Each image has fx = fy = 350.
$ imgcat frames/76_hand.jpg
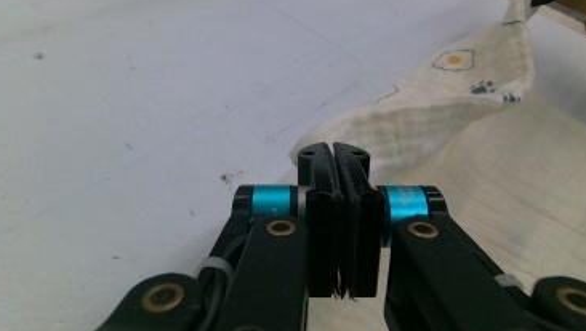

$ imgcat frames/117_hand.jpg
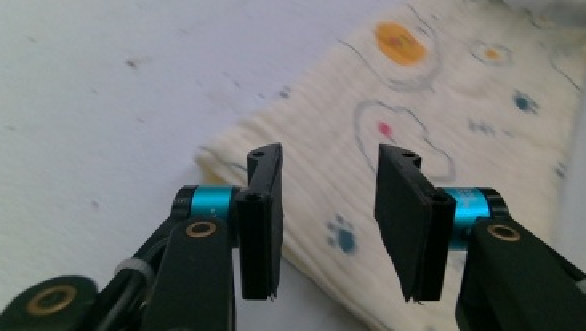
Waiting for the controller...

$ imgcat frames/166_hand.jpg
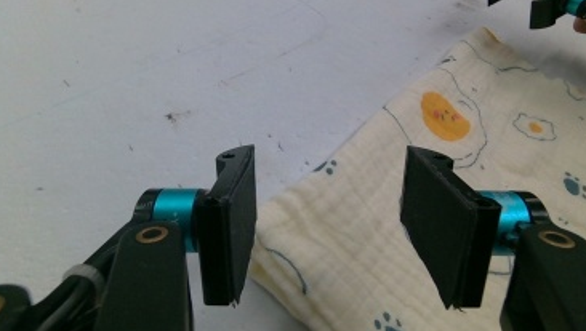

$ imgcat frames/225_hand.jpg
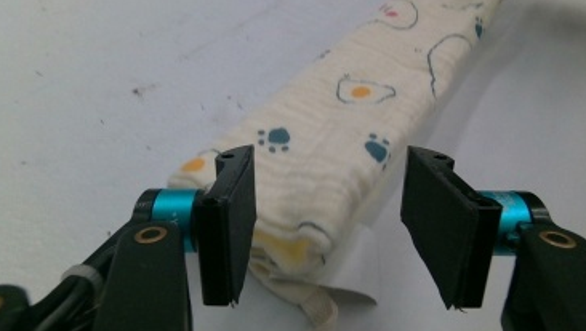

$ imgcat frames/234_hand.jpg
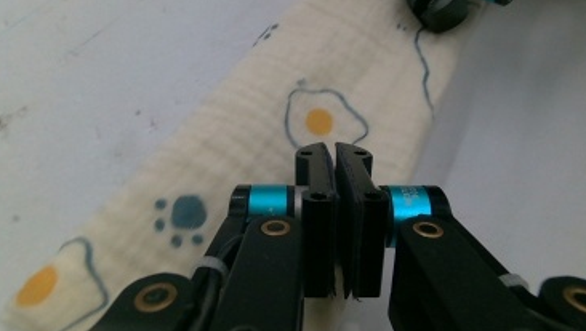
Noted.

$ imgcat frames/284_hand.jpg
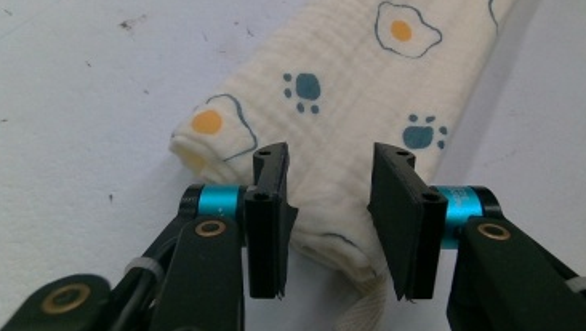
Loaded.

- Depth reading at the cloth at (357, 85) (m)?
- 0.131 metres
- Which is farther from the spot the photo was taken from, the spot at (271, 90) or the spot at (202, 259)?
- the spot at (271, 90)
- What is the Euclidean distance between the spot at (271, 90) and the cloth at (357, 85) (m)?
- 0.035 metres
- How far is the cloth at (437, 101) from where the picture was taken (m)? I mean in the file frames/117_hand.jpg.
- 0.213 metres
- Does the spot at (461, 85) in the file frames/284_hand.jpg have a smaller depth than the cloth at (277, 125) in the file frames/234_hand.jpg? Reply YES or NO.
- NO
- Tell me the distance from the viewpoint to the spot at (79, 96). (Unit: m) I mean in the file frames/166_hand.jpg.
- 0.177 metres
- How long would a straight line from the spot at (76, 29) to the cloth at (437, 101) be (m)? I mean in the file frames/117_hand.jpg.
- 0.221 metres
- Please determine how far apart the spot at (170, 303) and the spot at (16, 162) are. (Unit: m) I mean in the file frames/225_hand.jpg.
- 0.156 metres
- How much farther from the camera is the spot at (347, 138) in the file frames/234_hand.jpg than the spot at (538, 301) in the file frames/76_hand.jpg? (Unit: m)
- 0.063 metres
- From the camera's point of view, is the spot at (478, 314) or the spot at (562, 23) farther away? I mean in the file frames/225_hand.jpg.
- the spot at (562, 23)
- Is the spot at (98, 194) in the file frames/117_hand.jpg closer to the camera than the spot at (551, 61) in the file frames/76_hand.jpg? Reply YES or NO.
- YES
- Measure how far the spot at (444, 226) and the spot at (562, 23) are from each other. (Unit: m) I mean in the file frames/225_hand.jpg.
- 0.356 metres
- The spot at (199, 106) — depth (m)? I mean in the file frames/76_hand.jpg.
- 0.225 metres
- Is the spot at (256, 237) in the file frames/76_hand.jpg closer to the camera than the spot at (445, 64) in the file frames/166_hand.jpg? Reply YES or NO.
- YES
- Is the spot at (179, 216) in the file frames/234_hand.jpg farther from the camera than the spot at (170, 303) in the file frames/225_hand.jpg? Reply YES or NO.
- YES
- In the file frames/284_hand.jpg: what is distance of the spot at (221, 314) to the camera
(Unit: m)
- 0.050 metres
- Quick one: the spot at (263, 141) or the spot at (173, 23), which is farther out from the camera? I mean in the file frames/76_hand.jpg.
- the spot at (173, 23)
